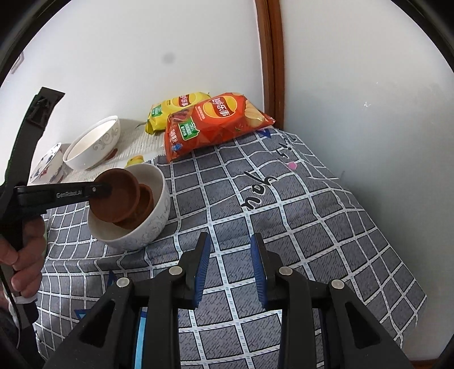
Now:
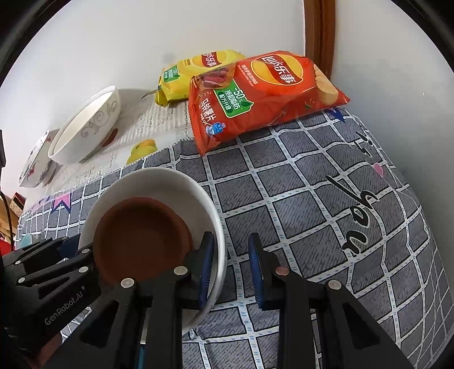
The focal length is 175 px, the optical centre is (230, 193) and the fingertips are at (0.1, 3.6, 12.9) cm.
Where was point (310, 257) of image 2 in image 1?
[218, 210]
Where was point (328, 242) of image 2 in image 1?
[231, 203]
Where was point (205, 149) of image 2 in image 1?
[170, 159]
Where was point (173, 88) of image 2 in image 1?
[157, 121]
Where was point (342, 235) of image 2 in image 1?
[242, 199]
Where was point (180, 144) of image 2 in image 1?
[157, 158]
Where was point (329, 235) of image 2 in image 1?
[233, 199]
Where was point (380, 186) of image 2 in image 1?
[282, 172]
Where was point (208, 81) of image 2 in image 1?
[175, 118]
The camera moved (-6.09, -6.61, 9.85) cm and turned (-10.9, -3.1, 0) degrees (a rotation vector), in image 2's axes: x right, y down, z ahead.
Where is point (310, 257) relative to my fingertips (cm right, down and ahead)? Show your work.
In image 1: (218, 210)
Lens distortion: too large to triangulate
Depth ~ 11.3 cm
Right of the camera ~ 5.8 cm
Down from the camera ~ 4.7 cm
From the fingertips = (right, down, depth) - fingertips = (5.8, 4.7, 11.3) - (0.1, 3.6, 12.9) = (5.7, 1.1, -1.6) cm
If I closed now, would that point be between the fingertips? no
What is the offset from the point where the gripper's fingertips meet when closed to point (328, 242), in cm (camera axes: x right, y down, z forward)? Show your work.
In image 1: (231, 203)
Lens distortion: too large to triangulate
Depth ~ 11.5 cm
Right of the camera ~ 7.4 cm
Down from the camera ~ 3.7 cm
From the fingertips = (right, down, depth) - fingertips = (7.4, 3.7, 11.5) - (0.1, 3.6, 12.9) = (7.3, 0.1, -1.4) cm
If I closed now, would that point be between the fingertips? no
